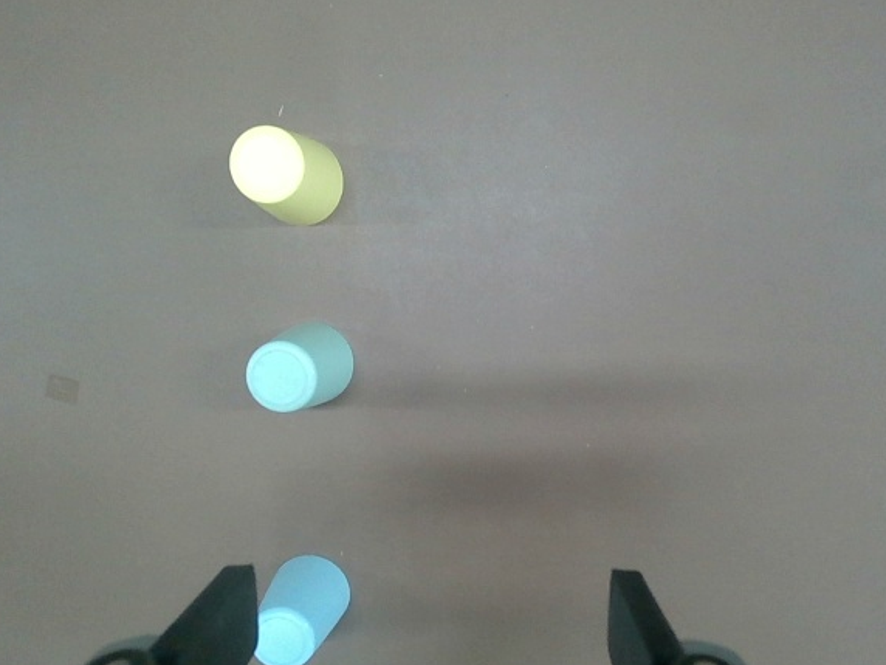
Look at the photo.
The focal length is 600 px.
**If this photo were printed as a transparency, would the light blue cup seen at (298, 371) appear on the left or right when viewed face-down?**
right

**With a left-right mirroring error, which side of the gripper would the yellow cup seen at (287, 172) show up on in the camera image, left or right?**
right

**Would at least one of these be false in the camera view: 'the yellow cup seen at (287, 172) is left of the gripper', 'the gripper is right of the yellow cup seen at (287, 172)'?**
no

